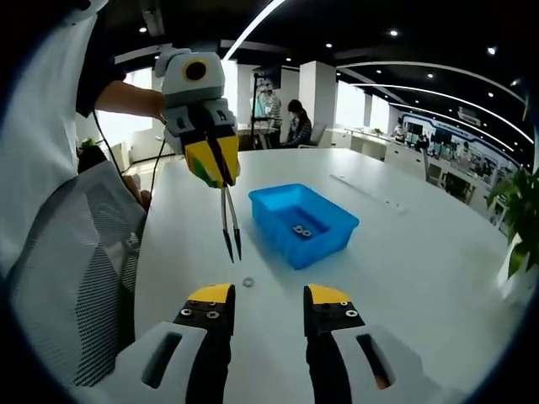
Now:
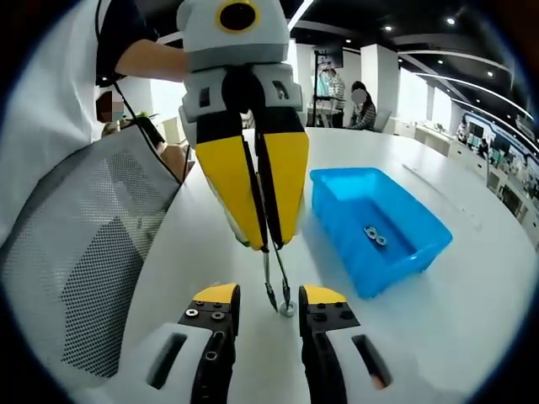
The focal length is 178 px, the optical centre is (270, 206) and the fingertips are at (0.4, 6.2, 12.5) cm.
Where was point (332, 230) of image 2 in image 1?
[268, 231]
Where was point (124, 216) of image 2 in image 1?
[104, 243]
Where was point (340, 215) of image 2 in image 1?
[273, 220]
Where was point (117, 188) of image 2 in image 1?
[96, 218]
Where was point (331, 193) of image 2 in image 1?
[265, 206]
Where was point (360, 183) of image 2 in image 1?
[287, 197]
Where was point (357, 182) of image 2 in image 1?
[285, 196]
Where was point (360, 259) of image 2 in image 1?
[290, 247]
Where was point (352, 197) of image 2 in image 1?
[281, 207]
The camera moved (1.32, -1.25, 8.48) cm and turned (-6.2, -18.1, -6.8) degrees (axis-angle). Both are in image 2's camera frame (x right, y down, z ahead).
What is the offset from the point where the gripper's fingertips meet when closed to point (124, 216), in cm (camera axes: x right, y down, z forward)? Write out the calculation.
Match in image 1: (104, 243)
Lens distortion: too large to triangulate
Estimated depth ≈ 19.4 cm
Right of the camera ≈ -21.3 cm
Down from the camera ≈ 1.5 cm
From the fingertips = (right, down, depth) - fingertips = (-21.3, 1.5, 19.4) - (0.4, 6.2, 12.5) = (-21.7, -4.7, 6.9) cm
Is that point where the fingertips would close? no
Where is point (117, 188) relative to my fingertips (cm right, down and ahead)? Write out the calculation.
Match in image 1: (96, 218)
Lens distortion: too large to triangulate
Estimated depth ≈ 19.6 cm
Right of the camera ≈ -23.4 cm
Down from the camera ≈ -2.6 cm
From the fingertips = (right, down, depth) - fingertips = (-23.4, -2.6, 19.6) - (0.4, 6.2, 12.5) = (-23.8, -8.8, 7.1) cm
Is that point where the fingertips would close? no
